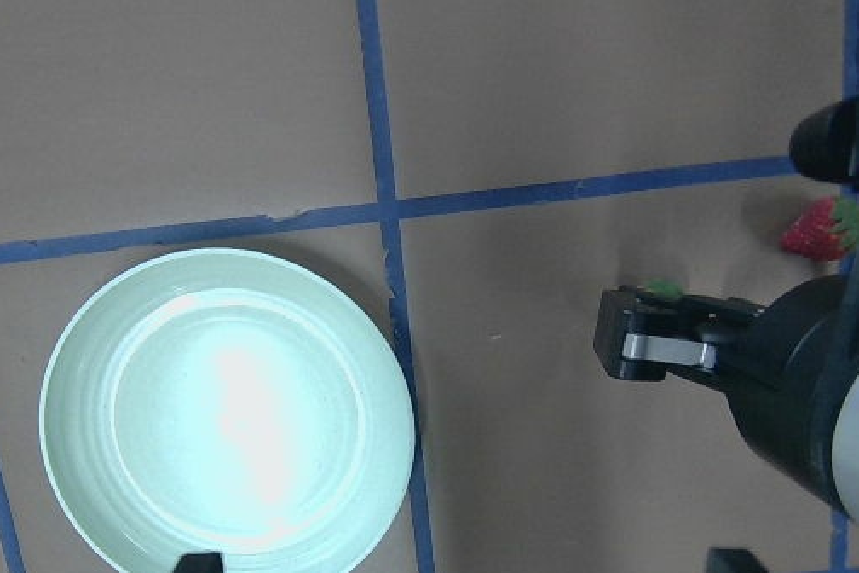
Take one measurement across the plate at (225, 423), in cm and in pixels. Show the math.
Real size ≈ 19.7 cm
Opposite edges: (44, 380), (409, 473)
Size in the image = √((409 - 44)² + (473 - 380)²) = 377 px
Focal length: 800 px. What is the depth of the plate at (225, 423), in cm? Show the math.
Depth = focal length × real size / size in the image = 800 × 19.7 / 377 = 41.8 cm
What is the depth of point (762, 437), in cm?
25.7
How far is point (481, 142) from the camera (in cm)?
40.7
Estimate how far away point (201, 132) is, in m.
0.406
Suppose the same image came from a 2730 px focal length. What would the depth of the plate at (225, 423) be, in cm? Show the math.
Depth = focal length × real size / size in the image = 2730 × 19.7 / 377 = 142.7 cm
